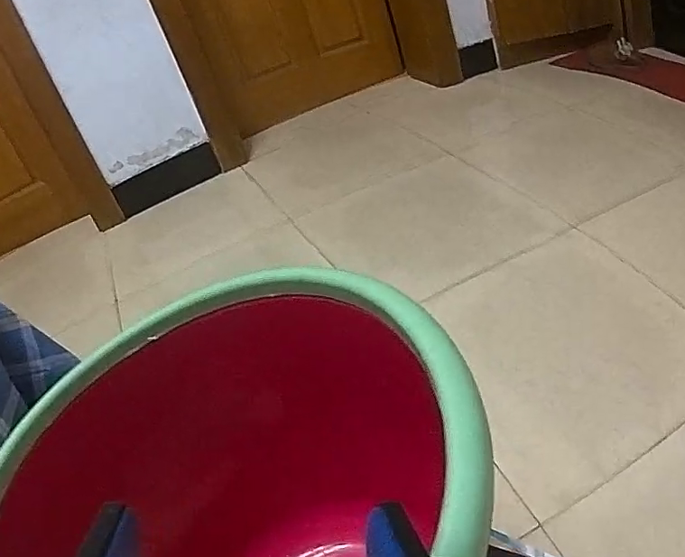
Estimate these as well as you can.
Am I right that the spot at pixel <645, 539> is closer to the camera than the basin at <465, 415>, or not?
No

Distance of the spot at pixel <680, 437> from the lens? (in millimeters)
Approx. 704 mm

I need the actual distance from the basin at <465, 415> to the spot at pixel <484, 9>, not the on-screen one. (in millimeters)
Approx. 2102 mm

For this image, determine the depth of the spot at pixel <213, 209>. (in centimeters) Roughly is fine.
Approx. 159 cm

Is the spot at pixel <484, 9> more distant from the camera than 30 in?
Yes

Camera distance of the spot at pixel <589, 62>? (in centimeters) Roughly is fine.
Approx. 198 cm

